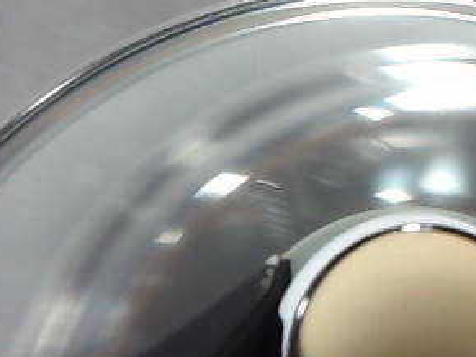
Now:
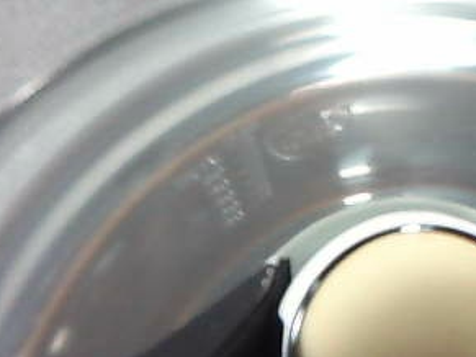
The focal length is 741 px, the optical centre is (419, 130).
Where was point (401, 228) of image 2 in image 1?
moved
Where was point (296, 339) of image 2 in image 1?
moved
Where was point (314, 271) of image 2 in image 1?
moved
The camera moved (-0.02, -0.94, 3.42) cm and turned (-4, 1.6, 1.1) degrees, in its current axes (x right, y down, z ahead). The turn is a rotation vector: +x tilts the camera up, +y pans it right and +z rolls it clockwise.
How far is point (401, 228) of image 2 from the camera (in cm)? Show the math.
In image 1: it moved, so can't triangulate
Depth by eye ~ 11.2 cm
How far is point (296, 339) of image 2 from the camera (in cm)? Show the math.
In image 1: it moved, so can't triangulate
Depth by eye ~ 10.6 cm
